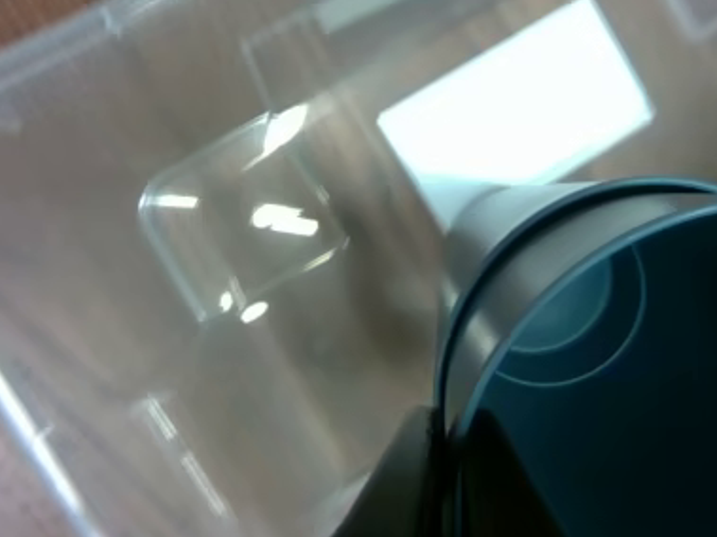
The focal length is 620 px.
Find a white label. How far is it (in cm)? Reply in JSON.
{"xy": [509, 82], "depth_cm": 30.4}
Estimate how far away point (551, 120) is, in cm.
30.7
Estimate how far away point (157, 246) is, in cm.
28.5
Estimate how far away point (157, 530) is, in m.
0.284
